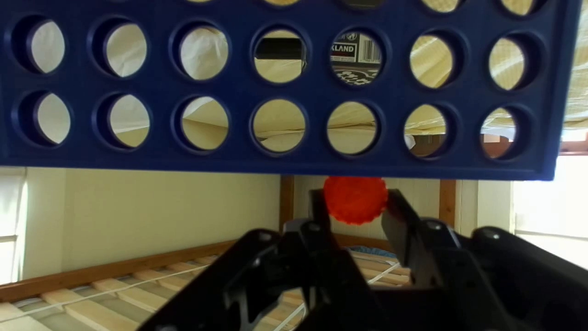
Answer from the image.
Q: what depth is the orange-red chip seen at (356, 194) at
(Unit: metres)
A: Roughly 0.158 metres.
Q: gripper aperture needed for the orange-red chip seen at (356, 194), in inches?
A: About 1.1 inches.
